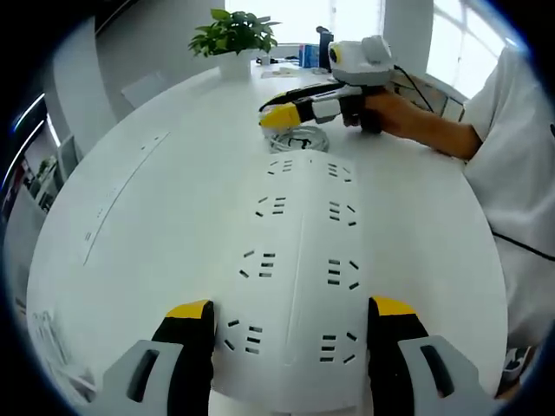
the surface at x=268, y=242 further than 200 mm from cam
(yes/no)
No.
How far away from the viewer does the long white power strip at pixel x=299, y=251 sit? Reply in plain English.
Its depth is about 112 mm.
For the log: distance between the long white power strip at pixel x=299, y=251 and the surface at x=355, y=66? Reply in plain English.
I get 218 mm.
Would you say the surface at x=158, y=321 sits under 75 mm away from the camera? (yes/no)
No.
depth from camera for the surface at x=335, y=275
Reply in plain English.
Looks like 105 mm.
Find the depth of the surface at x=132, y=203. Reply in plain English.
It's 184 mm away.
